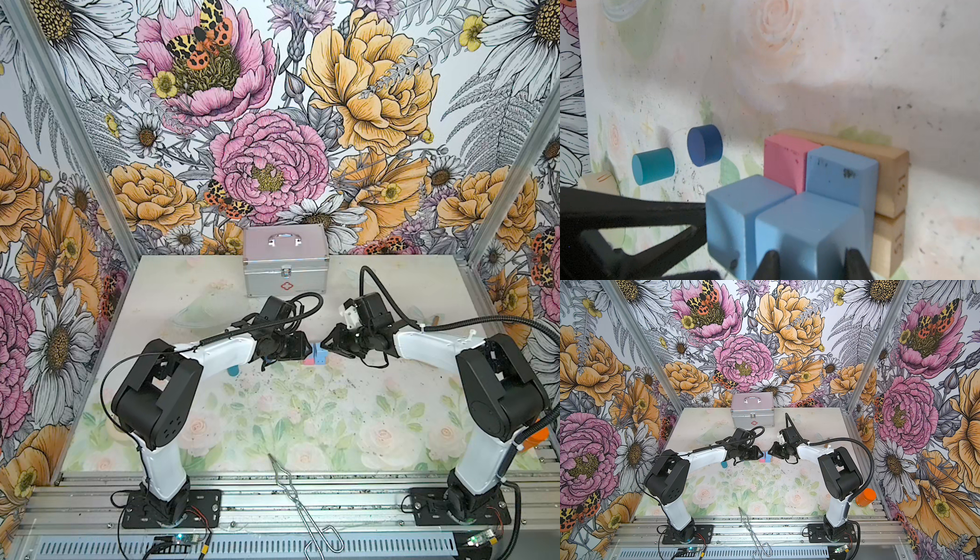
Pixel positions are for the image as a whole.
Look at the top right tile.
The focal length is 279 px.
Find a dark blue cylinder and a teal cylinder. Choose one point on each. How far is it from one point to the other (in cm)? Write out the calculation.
Dark blue cylinder: pixel (703, 146), depth ≈ 21.6 cm
Teal cylinder: pixel (653, 166), depth ≈ 27.5 cm
Difference across the image ≈ 7.7 cm
Depth difference = 27.5 - 21.6 = 5.9 cm
Total distance = √(difference across the image² + depth difference²) = √(7.7² + 5.9²) = 9.7 cm
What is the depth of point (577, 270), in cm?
13.1
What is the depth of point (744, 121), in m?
0.20
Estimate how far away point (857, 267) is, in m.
0.08
